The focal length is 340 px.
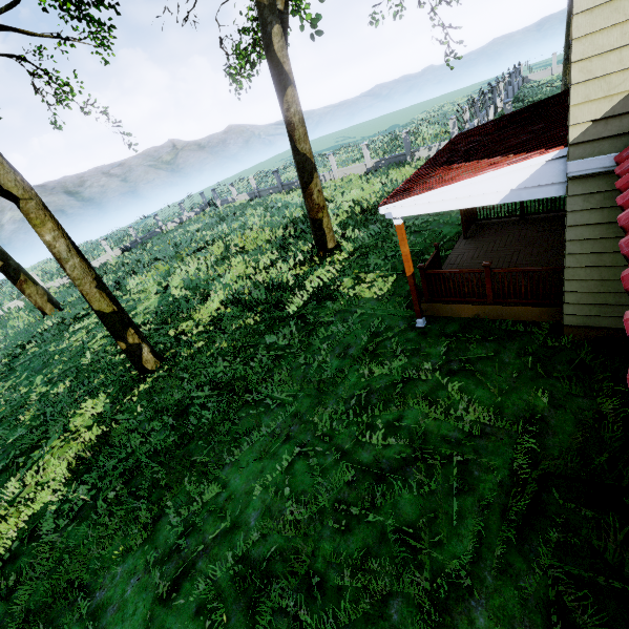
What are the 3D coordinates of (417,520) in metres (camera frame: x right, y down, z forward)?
(1.46, 2.92, 4.78)

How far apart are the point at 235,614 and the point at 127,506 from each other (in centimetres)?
339

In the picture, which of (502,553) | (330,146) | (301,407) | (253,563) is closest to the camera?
(502,553)

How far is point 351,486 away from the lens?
5534 millimetres

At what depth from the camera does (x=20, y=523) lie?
7.32 metres

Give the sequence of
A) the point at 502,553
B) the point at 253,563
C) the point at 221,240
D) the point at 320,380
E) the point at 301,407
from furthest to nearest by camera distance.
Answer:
the point at 221,240 > the point at 320,380 > the point at 301,407 > the point at 253,563 > the point at 502,553

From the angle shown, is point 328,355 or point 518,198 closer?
point 518,198

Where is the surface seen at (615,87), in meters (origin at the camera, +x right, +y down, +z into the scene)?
(3.83, -2.89, 4.21)

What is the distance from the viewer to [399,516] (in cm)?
491

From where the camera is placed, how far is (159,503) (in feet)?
21.6

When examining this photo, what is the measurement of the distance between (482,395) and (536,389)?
34.2 inches

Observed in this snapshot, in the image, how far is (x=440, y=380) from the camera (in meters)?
6.74

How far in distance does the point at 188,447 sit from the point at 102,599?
2.73 m

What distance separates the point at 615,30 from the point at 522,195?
6.96 feet

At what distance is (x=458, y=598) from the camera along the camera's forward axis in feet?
13.0

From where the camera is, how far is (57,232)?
9492 millimetres

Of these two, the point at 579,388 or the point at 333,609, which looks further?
the point at 579,388

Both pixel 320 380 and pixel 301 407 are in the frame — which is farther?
pixel 320 380

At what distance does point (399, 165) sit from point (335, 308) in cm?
1759

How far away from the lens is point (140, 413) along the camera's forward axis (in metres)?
9.42

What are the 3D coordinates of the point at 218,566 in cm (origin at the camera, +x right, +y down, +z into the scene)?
(-146, 386, 520)

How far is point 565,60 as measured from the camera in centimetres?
2284

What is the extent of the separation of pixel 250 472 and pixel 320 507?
1.70 m
